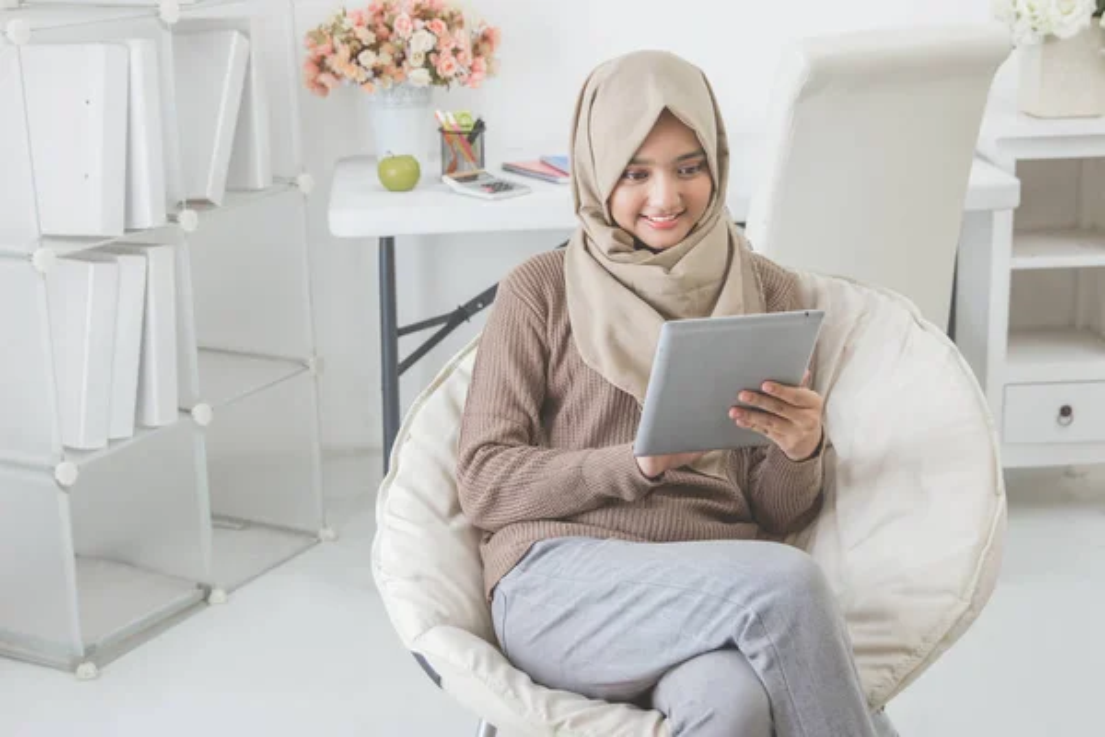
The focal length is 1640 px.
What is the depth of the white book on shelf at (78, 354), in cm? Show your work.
Endpoints: (82, 258), (82, 450)
Physical size ≈ 31.1 cm
Size in the image = 450 − 258 = 192 px
Distance = focal length × physical size / size in the image = 1640 × 31.1 / 192 = 265.6 cm
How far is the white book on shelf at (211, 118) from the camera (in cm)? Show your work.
Endpoints: (211, 30), (211, 204)
Physical size ≈ 31.2 cm
Size in the image = 204 − 30 = 174 px
Distance = focal length × physical size / size in the image = 1640 × 31.2 / 174 = 294.1 cm
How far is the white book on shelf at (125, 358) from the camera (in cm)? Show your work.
Endpoints: (131, 253), (123, 438)
Physical size ≈ 31.1 cm
Size in the image = √((131 − 123)² + (438 − 253)²) = 185 px
Distance = focal length × physical size / size in the image = 1640 × 31.1 / 185 = 275.7 cm
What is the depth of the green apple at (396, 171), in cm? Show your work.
Endpoints: (377, 173), (421, 173)
Physical size ≈ 8.0 cm
Size in the image = 421 − 377 = 44 px
Distance = focal length × physical size / size in the image = 1640 × 8.0 / 44 = 298.2 cm
